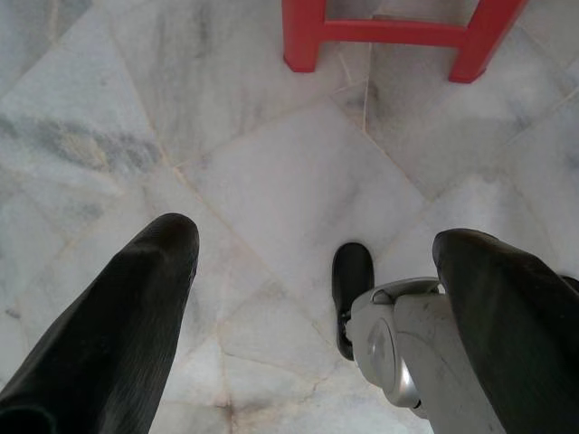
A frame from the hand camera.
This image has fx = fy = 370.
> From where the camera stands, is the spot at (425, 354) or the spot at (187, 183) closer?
the spot at (425, 354)
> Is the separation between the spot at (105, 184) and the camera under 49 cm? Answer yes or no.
no
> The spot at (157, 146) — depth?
66.7 cm
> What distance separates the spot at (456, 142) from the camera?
62.1 cm
